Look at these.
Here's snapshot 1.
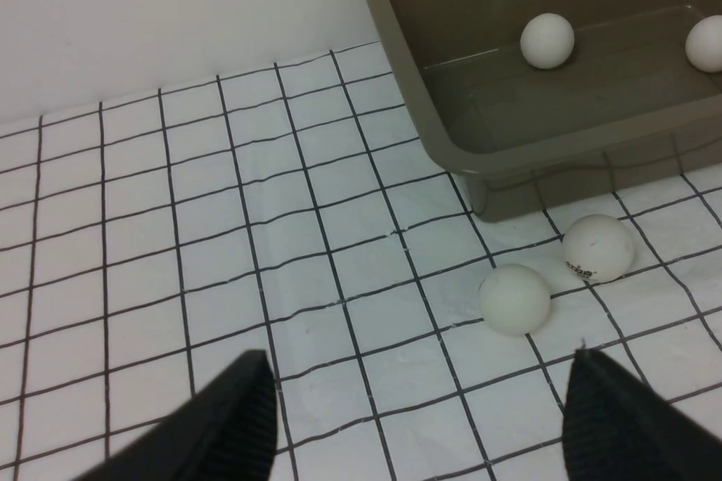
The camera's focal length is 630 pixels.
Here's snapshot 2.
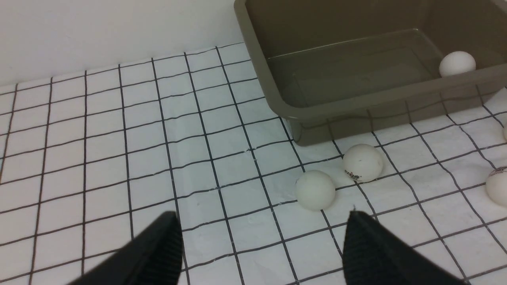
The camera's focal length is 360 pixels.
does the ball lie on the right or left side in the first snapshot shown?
right
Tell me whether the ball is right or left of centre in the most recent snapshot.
right
